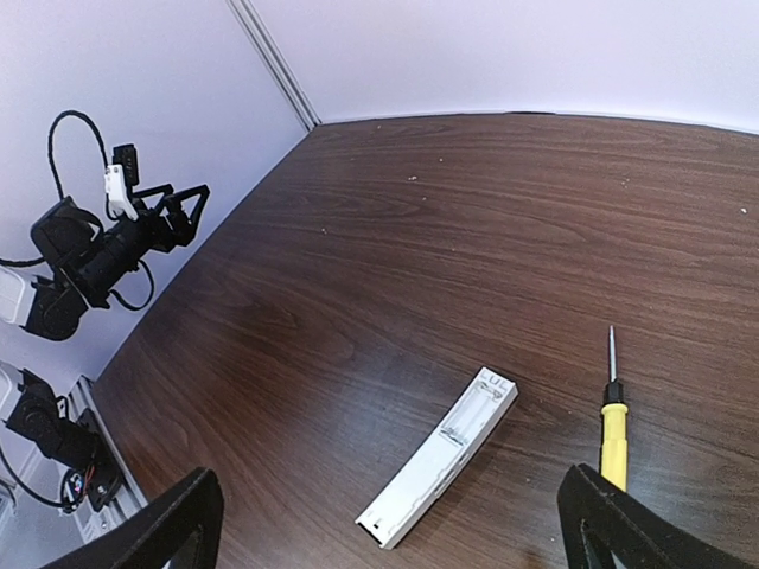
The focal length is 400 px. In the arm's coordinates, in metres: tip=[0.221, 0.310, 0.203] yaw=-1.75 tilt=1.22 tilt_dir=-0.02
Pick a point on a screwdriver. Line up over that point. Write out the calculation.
Screwdriver: pixel (614, 409)
Spot straight below the gripper: (510, 549)
Offset right in the image ≈ 0.089 m
Offset up in the image ≈ 0.077 m
Image right, in the arm's axes = (cos(yaw), sin(yaw)) = (cos(-1.75), sin(-1.75)) = (-0.178, -0.984)
Image up, in the arm's axes = (-sin(yaw), cos(yaw)) = (0.984, -0.178)
Move = offset right × image right + offset up × image up = 0.089 × (-0.178, -0.984) + 0.077 × (0.984, -0.178) = (0.060, -0.101) m
New position = tip + move = (0.221, 0.310) + (0.060, -0.101) = (0.281, 0.209) m
Distance to move = √(0.060² + (-0.101)²) = 0.117 m
Lined up already (within 0.02 m)? 0.117 ≥ 0.02, so no
